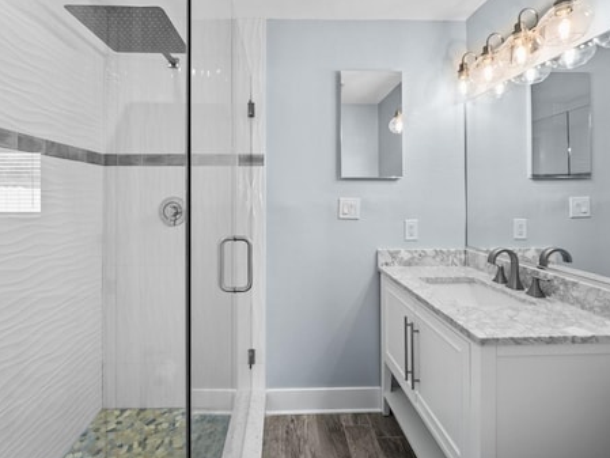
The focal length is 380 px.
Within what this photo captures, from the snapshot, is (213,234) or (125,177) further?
(213,234)

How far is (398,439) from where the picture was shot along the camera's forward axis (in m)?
2.10

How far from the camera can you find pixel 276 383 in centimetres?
237

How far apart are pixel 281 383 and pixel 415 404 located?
86 centimetres

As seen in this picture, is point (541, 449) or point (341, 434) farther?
point (341, 434)

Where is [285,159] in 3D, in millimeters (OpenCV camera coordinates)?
(-125, -428, 2336)

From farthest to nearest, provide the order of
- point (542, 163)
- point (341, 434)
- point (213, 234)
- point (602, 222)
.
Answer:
point (341, 434) > point (542, 163) > point (602, 222) > point (213, 234)

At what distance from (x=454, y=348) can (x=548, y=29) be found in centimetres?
140

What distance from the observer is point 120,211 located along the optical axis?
59 cm

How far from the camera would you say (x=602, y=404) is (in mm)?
1322

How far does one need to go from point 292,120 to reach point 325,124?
0.66 ft

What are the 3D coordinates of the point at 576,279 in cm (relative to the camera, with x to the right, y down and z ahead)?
(107, 20, 161)

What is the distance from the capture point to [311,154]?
235 centimetres

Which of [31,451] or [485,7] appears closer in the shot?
[31,451]

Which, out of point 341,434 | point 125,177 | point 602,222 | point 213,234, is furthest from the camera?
point 341,434

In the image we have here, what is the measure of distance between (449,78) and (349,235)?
45.5 inches

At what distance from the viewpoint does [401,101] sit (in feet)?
7.80

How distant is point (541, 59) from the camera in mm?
1803

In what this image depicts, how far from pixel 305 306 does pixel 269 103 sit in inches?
49.6

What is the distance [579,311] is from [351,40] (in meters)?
1.85

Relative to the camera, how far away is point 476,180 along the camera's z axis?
236cm

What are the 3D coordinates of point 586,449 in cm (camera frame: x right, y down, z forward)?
(90, 70, 132)

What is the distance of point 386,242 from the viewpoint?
2410 millimetres
